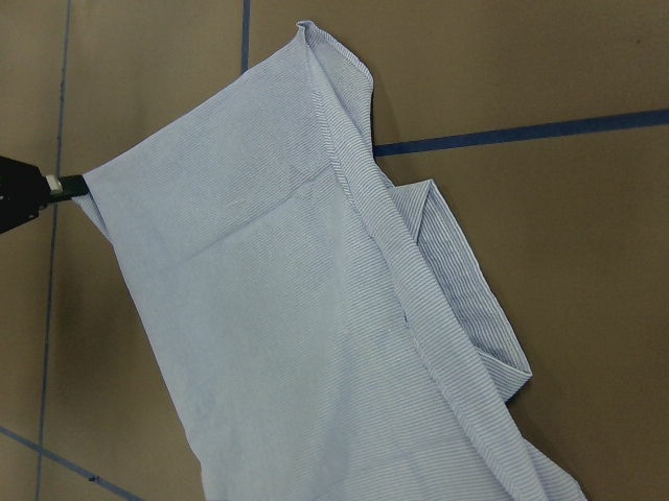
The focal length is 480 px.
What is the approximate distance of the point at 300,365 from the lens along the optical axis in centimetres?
43.6

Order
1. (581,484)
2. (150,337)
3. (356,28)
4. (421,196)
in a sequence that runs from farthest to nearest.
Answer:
(150,337), (356,28), (421,196), (581,484)

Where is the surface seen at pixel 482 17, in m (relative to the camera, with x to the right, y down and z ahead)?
(0.114, -0.180, 0.374)

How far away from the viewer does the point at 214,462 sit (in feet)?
1.597

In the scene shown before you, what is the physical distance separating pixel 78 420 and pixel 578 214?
663mm

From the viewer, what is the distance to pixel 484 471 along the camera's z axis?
1.123 feet

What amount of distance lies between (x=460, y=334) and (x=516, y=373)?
46mm

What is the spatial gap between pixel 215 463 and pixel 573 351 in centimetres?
35.5

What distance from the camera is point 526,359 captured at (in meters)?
0.337

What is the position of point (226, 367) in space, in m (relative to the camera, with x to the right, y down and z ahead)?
(-0.111, 0.121, 0.489)

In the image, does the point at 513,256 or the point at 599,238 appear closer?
the point at 599,238

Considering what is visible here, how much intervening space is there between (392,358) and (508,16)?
0.277 meters

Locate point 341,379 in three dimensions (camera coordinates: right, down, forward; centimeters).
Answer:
(0.5, 11.0, 40.8)

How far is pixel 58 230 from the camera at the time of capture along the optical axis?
2.362 ft

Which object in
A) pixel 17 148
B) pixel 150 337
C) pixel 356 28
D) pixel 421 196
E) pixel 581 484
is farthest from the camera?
pixel 17 148

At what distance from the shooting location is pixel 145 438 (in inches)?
22.57

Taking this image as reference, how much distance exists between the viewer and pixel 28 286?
0.761 meters

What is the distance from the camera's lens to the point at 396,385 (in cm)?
38.0

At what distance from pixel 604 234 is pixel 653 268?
0.035 metres

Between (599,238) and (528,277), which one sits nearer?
(599,238)

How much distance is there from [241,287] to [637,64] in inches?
14.65

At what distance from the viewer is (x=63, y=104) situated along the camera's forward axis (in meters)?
0.735

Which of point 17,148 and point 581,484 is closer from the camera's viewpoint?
point 581,484
